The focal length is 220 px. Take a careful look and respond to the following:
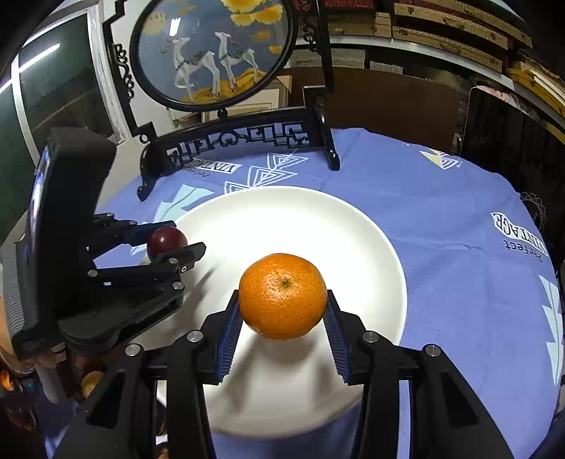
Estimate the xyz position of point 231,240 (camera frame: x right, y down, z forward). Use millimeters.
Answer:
(-60, 0, 245)

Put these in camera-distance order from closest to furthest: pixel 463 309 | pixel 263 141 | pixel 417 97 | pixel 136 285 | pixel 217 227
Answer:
pixel 136 285 < pixel 463 309 < pixel 217 227 < pixel 263 141 < pixel 417 97

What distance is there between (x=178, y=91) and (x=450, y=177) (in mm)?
521

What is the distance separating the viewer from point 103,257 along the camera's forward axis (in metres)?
0.27

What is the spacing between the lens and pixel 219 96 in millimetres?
310

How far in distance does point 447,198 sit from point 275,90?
101.8 centimetres

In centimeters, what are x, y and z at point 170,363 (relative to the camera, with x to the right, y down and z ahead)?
(-3.7, 4.0, 5.6)

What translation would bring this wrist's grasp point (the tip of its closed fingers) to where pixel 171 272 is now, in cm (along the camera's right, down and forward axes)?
(-7.6, -1.5, 0.1)

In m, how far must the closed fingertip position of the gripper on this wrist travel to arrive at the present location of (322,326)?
0.06

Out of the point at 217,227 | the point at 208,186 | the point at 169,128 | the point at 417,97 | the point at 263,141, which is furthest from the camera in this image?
the point at 169,128

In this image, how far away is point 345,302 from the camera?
178mm

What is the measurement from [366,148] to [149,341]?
0.47 metres

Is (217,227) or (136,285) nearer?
(136,285)

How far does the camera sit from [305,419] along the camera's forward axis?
0.10 m

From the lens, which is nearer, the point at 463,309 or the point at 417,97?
the point at 463,309

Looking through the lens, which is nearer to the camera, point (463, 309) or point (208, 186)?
point (463, 309)

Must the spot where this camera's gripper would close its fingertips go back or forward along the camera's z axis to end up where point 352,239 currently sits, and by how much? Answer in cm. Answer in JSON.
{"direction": "forward", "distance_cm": 8.5}

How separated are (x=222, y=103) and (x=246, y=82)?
2.31 inches

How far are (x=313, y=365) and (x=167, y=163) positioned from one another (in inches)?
17.87

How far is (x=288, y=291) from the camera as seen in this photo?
0.311 feet

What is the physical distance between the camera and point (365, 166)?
0.34 m

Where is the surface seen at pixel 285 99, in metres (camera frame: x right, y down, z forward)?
(0.007, -0.723, 0.943)

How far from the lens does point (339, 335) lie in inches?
3.11

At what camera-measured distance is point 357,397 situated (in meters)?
0.10

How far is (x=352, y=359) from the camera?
64mm

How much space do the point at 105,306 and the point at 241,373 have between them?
11.5 centimetres

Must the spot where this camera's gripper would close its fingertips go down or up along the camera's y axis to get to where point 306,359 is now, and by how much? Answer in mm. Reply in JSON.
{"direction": "down", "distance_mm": 56}
